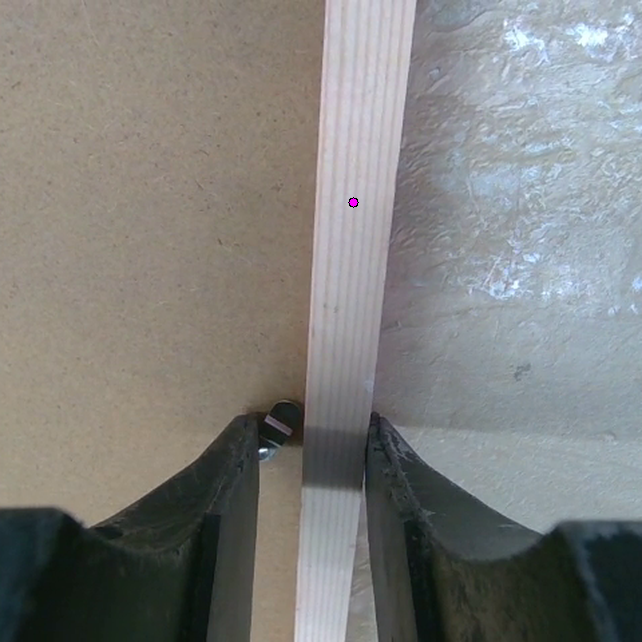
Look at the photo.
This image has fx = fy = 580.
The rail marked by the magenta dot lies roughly 5.9 centimetres from the fingertips.
